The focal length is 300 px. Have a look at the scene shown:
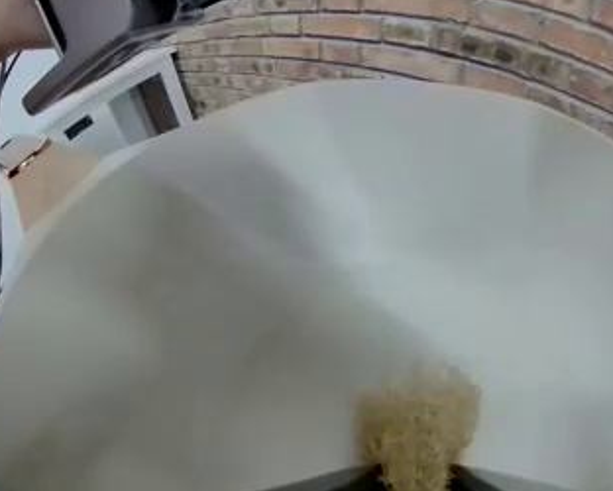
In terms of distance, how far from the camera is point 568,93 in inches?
13.82

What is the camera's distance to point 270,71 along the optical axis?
0.902m

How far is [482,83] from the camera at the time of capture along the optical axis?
0.469m

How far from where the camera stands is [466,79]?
0.490 meters

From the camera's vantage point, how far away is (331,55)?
707 mm

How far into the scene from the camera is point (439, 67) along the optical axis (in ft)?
1.710

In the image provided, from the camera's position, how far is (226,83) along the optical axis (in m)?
1.105
